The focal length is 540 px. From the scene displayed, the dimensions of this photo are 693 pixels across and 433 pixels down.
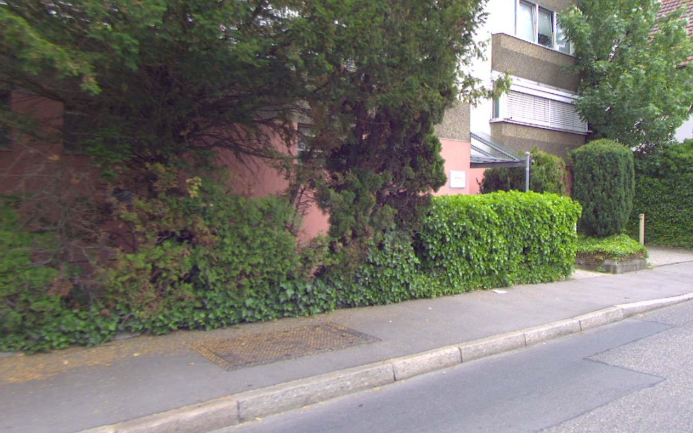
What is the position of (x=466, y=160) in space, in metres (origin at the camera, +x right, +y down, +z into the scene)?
(3.42, -1.54, 15.27)

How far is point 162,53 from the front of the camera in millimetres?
4298

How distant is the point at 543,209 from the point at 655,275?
333cm

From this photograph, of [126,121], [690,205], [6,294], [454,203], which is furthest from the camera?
[690,205]

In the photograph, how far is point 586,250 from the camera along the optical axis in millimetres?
12083

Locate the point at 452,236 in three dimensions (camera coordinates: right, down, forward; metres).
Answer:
(1.60, 0.29, 8.12)

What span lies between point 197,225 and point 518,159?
10251 millimetres

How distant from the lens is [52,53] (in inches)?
158

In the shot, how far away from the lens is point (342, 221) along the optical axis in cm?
680

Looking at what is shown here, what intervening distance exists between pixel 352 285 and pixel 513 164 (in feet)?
29.2

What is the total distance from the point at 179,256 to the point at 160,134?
1.30 meters

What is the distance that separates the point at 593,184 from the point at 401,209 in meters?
6.70

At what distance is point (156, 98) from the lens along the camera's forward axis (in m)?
6.11

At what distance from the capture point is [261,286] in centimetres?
628

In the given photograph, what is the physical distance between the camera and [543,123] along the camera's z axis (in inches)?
704

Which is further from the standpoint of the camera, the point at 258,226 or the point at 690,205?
the point at 690,205

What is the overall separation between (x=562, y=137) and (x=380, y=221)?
44.9 feet

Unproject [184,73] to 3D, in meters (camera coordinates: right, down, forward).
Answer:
(-1.31, -1.12, 4.49)

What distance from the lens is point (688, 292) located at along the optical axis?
29.7ft

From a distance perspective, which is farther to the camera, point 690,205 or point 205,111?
point 690,205

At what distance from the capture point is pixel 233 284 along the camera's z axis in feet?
19.7

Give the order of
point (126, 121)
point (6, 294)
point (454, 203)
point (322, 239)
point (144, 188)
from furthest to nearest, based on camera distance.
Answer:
1. point (454, 203)
2. point (322, 239)
3. point (126, 121)
4. point (144, 188)
5. point (6, 294)

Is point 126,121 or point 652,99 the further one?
point 652,99
